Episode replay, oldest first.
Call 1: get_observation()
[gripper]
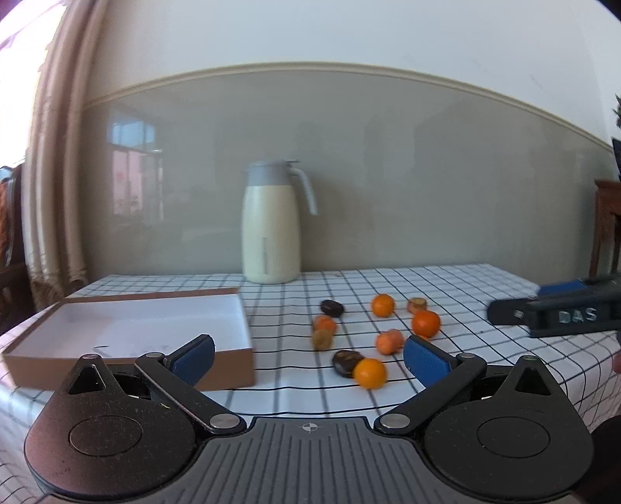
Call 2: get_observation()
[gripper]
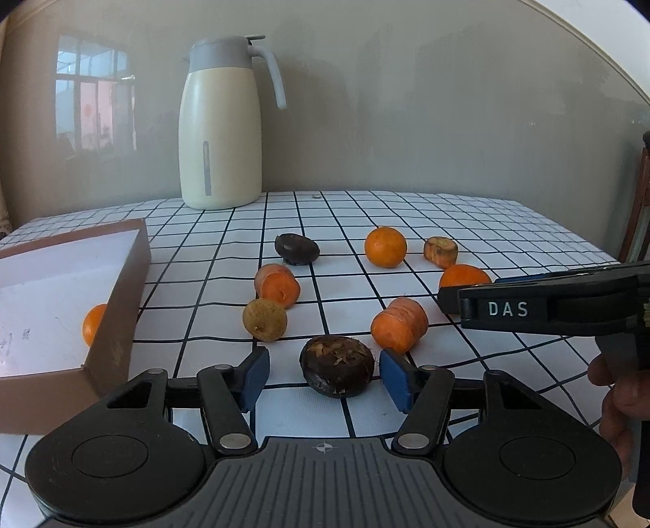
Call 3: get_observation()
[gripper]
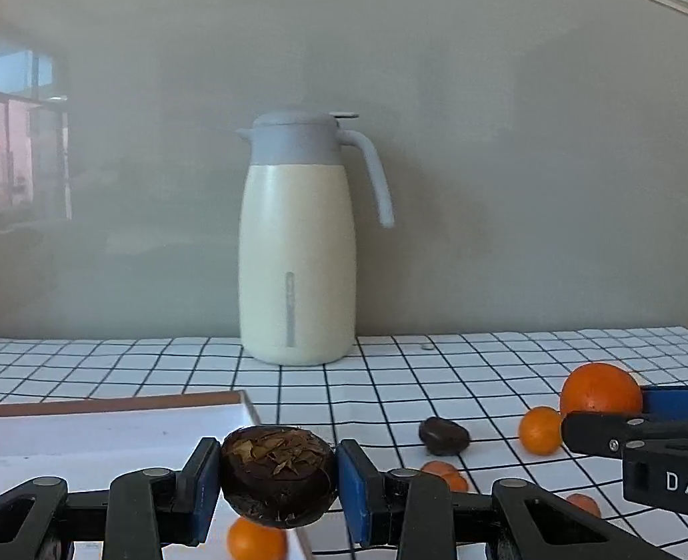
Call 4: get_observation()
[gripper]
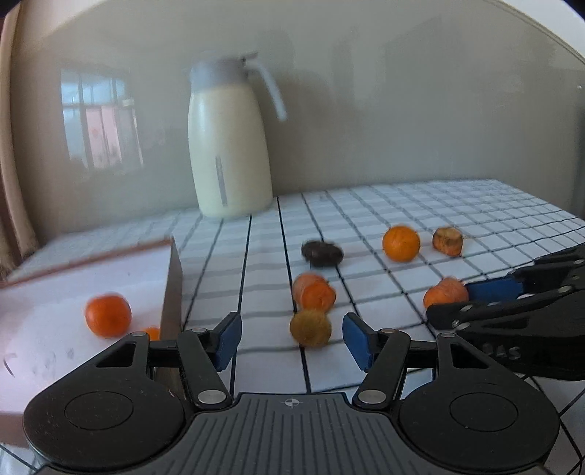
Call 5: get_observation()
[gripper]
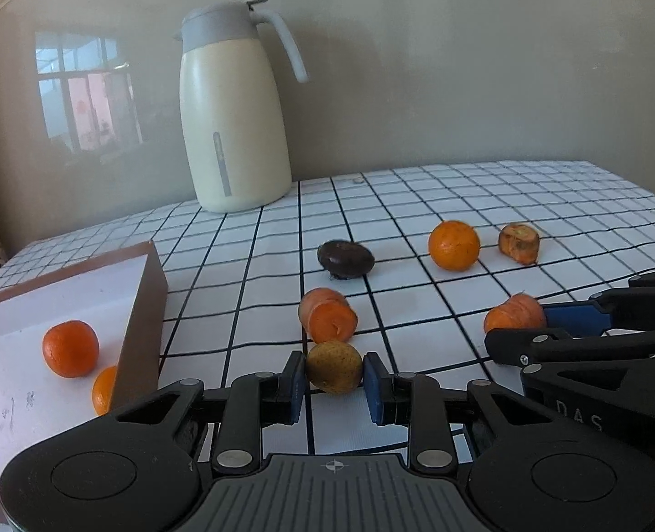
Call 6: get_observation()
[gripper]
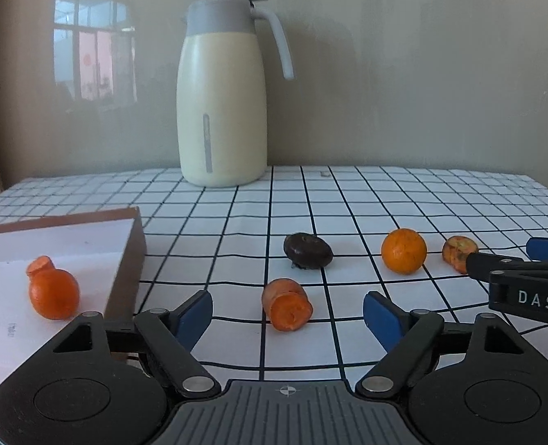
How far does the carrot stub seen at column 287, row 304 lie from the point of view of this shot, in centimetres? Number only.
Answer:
18.4
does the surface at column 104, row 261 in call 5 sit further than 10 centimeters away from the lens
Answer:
yes
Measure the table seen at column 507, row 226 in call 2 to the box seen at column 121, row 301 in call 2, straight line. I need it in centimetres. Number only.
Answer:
51.1
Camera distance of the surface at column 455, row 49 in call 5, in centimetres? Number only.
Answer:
43.5
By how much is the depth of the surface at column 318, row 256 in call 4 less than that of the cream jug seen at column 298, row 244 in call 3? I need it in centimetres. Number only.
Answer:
24.8
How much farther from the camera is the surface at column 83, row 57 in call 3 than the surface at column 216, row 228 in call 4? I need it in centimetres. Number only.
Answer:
15.4
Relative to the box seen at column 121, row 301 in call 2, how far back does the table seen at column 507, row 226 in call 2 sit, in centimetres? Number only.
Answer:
26.4
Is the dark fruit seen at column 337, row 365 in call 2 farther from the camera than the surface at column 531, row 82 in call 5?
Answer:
no
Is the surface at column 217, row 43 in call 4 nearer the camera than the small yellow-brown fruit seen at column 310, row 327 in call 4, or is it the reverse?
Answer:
small yellow-brown fruit seen at column 310, row 327 in call 4
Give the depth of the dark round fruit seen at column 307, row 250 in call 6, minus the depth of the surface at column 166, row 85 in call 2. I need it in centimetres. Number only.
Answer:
-16.5
